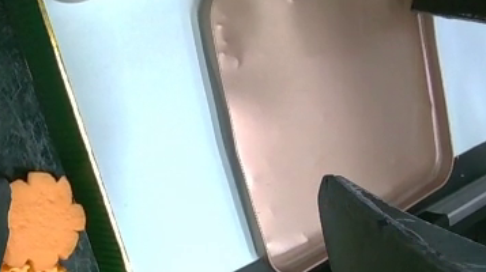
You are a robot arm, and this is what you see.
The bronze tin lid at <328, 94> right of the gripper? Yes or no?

Yes.

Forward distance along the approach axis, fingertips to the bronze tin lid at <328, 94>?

Approx. 6.1 in.

